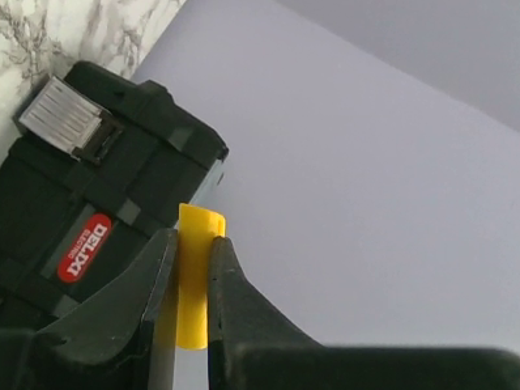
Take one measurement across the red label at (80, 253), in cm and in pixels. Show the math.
Real span: about 8.1 cm
Edge pixels: (62, 281), (106, 215)
Span in pixels = sqrt((106 - 62)^2 + (281 - 215)^2) = 79 px
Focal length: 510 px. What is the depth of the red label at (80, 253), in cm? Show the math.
Depth = focal length * real span / span in pixels = 510 * 8.1 / 79 = 52.3 cm
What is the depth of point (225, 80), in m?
0.855
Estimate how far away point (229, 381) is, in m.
0.034
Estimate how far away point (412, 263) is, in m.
0.781
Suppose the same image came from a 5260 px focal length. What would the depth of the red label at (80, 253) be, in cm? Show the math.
Depth = focal length * real span / span in pixels = 5260 * 8.1 / 79 = 539.3 cm
